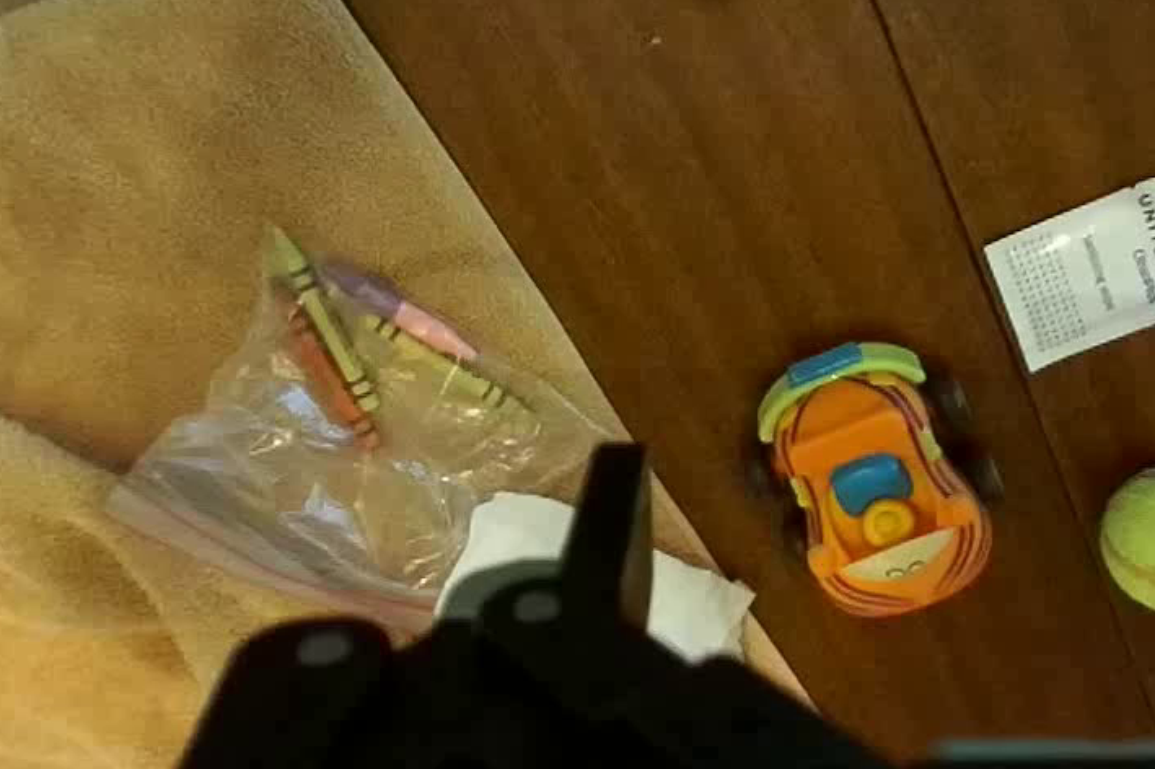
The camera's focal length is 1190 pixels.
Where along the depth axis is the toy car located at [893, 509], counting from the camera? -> 49.0 cm or so.
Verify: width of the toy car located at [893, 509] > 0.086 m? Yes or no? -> no
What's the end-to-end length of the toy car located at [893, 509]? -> Around 11.6 cm long.
